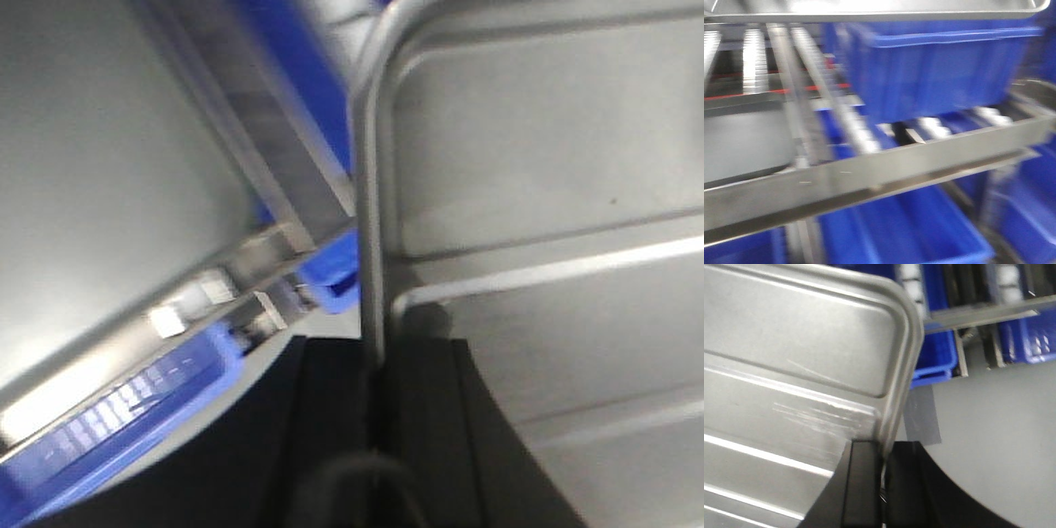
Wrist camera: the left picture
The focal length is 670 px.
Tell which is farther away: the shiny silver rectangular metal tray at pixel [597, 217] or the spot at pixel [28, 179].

the spot at pixel [28, 179]

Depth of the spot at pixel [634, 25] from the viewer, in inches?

4.5 in

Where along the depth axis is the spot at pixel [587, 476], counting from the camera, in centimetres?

15.7 cm

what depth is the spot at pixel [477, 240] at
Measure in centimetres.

13.1 cm

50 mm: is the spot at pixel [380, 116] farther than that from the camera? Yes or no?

yes

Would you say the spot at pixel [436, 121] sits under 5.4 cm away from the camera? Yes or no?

no

